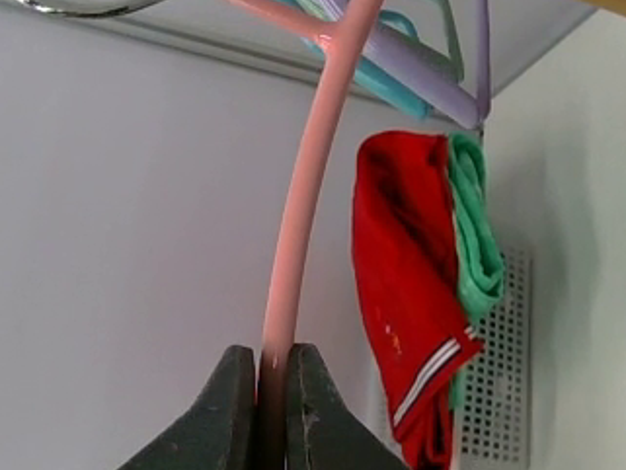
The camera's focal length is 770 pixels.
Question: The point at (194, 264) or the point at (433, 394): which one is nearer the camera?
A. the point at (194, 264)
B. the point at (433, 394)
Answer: B.

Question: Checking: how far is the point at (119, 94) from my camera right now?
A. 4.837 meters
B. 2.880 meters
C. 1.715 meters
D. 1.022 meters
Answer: D.

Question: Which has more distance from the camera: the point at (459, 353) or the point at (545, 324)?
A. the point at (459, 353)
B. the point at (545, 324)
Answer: B.

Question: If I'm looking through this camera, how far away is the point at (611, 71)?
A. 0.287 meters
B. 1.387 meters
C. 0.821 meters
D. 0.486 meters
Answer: C.

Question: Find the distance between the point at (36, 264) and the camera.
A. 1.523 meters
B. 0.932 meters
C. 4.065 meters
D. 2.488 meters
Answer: B.

